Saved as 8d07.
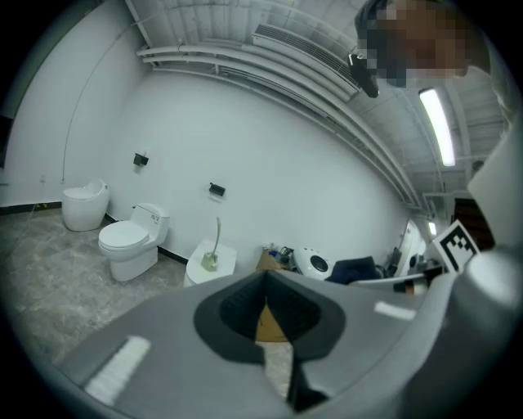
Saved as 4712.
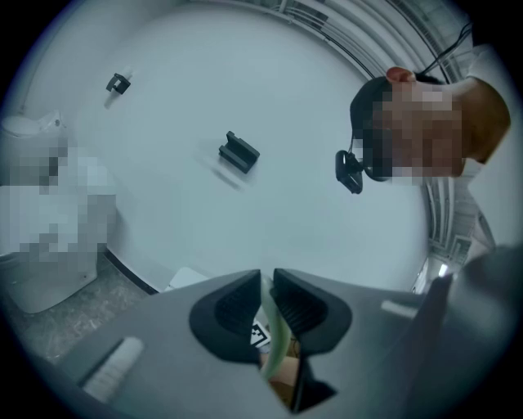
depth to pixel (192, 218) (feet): 1.8
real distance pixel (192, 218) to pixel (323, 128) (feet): 2.9
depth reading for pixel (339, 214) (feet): 2.3
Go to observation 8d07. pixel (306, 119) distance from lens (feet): 4.8
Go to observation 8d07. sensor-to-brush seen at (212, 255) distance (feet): 2.9
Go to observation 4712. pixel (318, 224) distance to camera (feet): 2.2
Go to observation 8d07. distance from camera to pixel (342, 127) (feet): 4.9
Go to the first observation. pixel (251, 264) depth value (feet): 5.0
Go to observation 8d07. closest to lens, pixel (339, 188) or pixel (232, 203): pixel (232, 203)
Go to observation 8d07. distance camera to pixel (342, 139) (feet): 4.9
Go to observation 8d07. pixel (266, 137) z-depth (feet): 4.6
